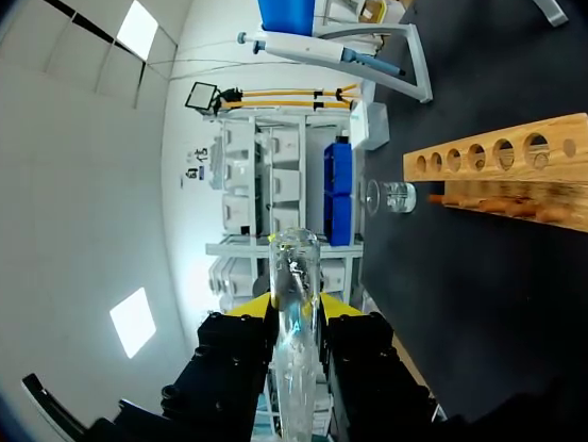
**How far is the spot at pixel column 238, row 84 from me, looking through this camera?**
Roughly 85.3 in

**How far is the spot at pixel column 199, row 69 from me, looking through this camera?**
Roughly 84.1 in

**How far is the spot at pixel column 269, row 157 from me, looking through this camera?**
Roughly 67.6 in

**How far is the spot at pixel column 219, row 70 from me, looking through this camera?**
Roughly 84.2 in

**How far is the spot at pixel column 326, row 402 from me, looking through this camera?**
Roughly 90.3 in

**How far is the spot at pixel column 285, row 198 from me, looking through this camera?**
Roughly 69.6 in

